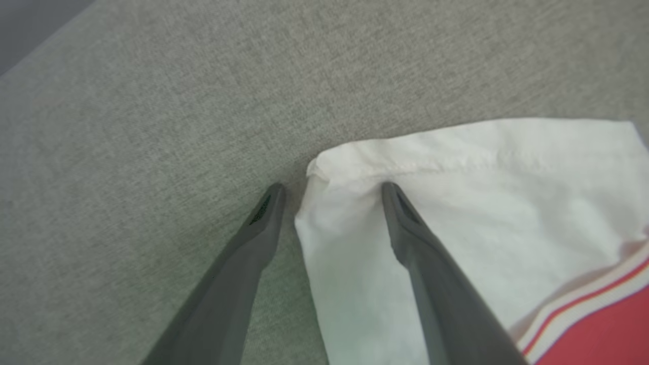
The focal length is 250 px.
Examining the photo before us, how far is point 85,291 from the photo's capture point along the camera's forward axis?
9.8 centimetres

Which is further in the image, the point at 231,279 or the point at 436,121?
the point at 436,121

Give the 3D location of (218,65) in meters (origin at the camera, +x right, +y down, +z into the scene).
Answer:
(-0.039, -0.040, 0.090)

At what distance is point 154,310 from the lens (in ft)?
0.32

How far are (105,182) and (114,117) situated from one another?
0.084 ft

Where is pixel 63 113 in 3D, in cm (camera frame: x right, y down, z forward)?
(-10.4, -2.3, 9.3)

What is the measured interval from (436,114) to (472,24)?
1.34 inches

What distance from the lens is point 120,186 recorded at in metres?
0.09

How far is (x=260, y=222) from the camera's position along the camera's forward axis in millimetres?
81

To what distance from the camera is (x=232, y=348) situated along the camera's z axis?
0.200ft

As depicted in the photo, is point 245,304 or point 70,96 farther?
point 70,96

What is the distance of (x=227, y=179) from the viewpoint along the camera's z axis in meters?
0.09

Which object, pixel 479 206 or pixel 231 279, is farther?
pixel 479 206

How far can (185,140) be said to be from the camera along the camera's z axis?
3.59 inches

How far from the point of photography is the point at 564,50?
0.09 metres

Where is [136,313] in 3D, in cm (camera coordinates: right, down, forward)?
(-7.8, 5.8, 9.9)

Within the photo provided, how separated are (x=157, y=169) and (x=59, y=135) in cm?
4.4

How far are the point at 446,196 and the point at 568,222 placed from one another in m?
0.05

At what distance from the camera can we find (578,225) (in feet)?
0.30

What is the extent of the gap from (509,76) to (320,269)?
0.10 m
